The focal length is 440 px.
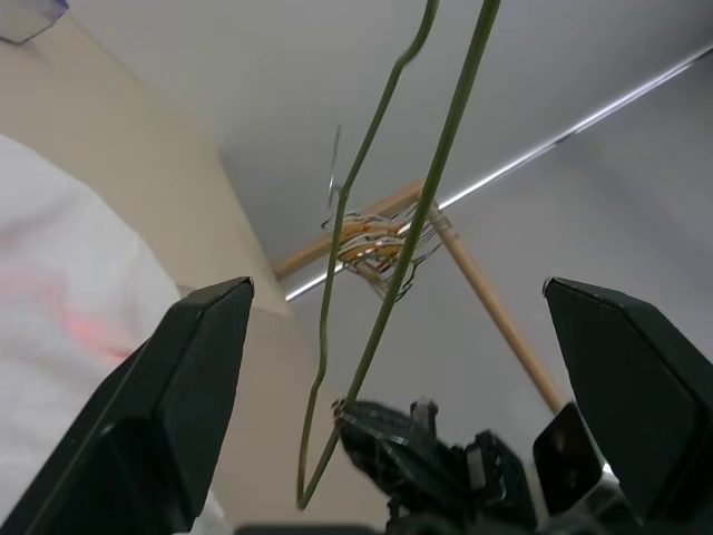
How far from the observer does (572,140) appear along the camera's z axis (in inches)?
52.29

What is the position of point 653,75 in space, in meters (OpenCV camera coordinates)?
(0.883, -0.579, 1.292)

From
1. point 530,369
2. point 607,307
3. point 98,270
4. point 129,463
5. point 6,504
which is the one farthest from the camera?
point 530,369

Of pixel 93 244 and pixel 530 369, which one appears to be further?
pixel 530 369

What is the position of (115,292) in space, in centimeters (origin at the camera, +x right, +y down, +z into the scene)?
(-16.1, 1.6, 28.9)

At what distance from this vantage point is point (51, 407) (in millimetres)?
198

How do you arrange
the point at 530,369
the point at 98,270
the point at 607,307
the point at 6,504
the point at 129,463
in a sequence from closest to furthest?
the point at 129,463, the point at 607,307, the point at 6,504, the point at 98,270, the point at 530,369

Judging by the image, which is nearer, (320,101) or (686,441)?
(686,441)

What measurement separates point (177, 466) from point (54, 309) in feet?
0.718

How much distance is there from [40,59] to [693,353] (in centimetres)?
51.6

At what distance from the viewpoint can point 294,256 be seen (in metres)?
0.842

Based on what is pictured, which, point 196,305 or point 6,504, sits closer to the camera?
point 196,305

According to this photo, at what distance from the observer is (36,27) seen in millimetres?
377

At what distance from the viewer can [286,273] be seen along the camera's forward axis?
848mm

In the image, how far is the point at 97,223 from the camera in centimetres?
31.2

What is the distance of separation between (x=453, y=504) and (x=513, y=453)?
4.3cm

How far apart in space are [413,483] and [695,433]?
12.6cm

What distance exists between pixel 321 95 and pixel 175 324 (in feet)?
2.871

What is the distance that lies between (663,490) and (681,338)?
0.024 metres

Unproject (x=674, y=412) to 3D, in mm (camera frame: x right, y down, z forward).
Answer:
(47, 21, 64)

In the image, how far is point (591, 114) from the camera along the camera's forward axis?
1327 millimetres

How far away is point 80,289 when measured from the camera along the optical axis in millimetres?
262

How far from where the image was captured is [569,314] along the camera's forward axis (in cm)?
9.7
